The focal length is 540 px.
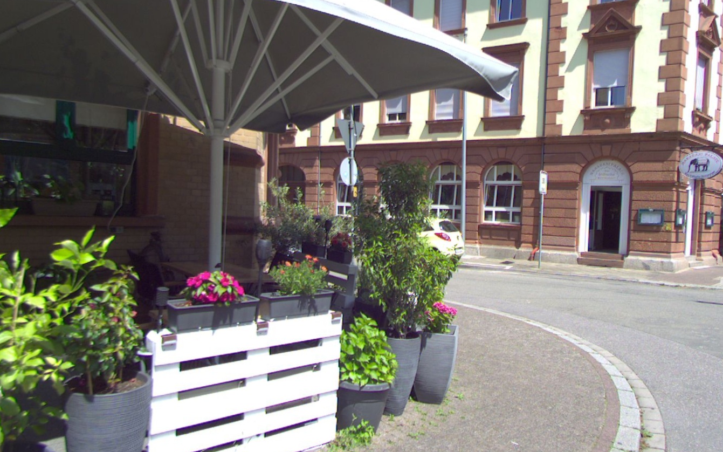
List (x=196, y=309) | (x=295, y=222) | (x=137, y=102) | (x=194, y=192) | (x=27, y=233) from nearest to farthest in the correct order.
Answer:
(x=196, y=309) < (x=27, y=233) < (x=137, y=102) < (x=194, y=192) < (x=295, y=222)

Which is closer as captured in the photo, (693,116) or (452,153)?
(693,116)

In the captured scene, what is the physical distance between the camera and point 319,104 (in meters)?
6.40

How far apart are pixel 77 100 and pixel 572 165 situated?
16.0 m

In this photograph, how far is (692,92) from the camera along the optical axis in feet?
55.0

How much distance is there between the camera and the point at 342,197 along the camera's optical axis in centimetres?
2637

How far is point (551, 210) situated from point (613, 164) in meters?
2.45

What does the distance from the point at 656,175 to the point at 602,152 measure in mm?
1772

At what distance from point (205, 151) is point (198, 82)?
8.10 feet

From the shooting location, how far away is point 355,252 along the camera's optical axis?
3.99m

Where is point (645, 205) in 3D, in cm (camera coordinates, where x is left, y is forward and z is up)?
(-903, 1681, 64)

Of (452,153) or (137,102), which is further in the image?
(452,153)

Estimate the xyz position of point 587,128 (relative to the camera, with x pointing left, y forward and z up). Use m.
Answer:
(-7.54, 17.67, 3.13)

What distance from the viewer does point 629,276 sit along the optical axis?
15.1 m

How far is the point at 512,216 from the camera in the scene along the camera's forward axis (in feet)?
64.4

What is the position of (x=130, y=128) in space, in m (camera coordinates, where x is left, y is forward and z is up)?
(2.59, 6.08, 1.05)

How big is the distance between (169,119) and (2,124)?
1584 millimetres

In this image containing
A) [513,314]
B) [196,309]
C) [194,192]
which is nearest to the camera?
[196,309]

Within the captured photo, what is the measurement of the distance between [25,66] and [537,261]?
15829 mm

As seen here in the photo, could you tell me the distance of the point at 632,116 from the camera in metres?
16.9

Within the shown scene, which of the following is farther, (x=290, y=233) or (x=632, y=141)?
(x=632, y=141)

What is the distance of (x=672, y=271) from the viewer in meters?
15.8

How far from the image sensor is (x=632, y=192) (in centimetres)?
1724
